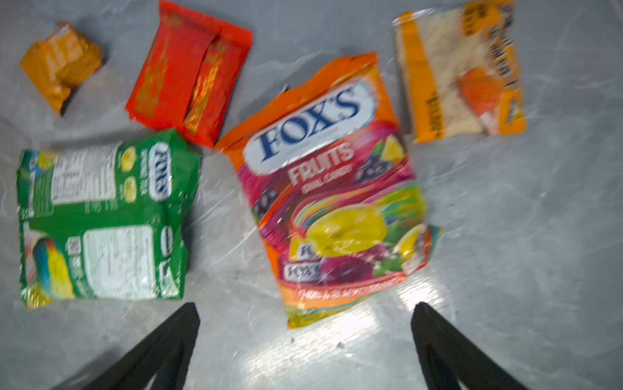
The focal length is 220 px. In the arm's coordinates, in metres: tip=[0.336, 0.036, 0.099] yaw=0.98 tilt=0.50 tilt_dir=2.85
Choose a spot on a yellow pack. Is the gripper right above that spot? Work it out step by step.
Yellow pack: at (461, 71)
Where the gripper would land: (315, 268)
Gap right in the image ≈ 0.099 m
Gap up in the image ≈ 0.125 m
Image right, in the arm's axes = (cos(yaw), sin(yaw)) = (cos(0.98), sin(0.98)) = (0.557, 0.830)
Image up, in the arm's axes = (-sin(yaw), cos(yaw)) = (-0.830, 0.557)
Move = gap right × image right + gap up × image up = 0.099 × (0.557, 0.830) + 0.125 × (-0.830, 0.557) = (-0.049, 0.152) m
New position = tip + move = (0.336, 0.036) + (-0.049, 0.152) = (0.287, 0.188) m
Length of the move = √((-0.049)² + 0.152²) = 0.160 m
Lined up (within 0.02 m)? 0.160 ≥ 0.02, so no
